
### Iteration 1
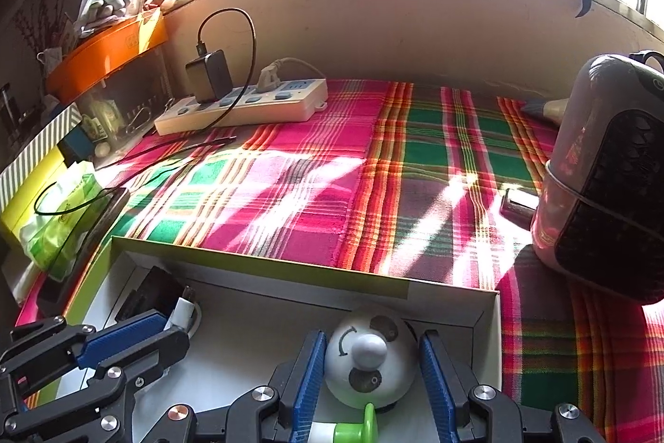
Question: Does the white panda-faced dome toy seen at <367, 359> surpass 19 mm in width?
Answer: yes

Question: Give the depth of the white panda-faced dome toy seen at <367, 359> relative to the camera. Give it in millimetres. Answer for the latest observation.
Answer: approximately 106 mm


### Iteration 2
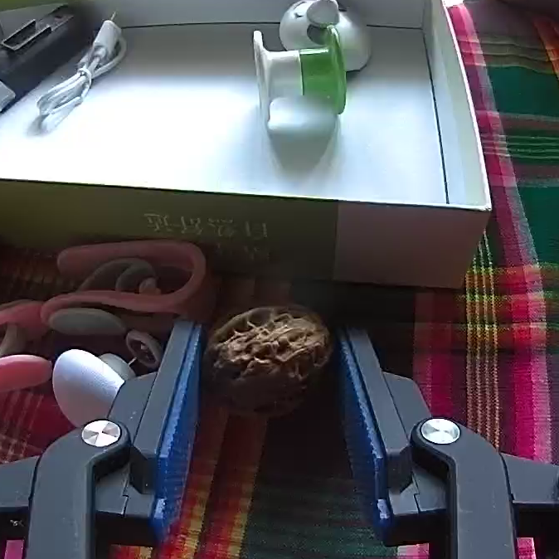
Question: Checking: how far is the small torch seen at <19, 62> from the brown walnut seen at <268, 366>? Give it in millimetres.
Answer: approximately 186 mm

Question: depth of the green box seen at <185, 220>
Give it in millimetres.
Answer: approximately 132 mm

